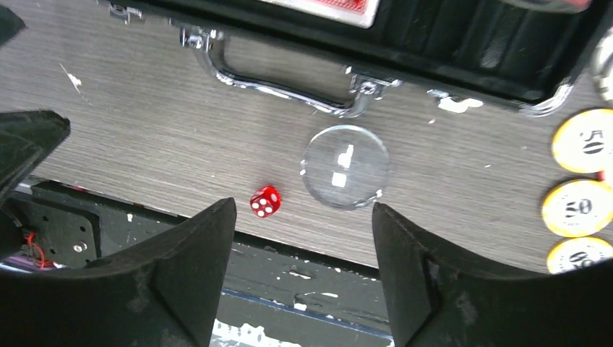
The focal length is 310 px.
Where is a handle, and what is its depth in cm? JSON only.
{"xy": [366, 88], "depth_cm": 17.4}
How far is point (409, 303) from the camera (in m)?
0.093
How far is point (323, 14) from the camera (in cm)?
16.7
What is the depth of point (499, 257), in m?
0.236
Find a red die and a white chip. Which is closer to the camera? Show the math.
Red die: pixel (264, 202), depth ≈ 23.4 cm
White chip: pixel (582, 144), depth ≈ 19.0 cm
Depths: 19.0 < 23.4
Closer to the camera: white chip
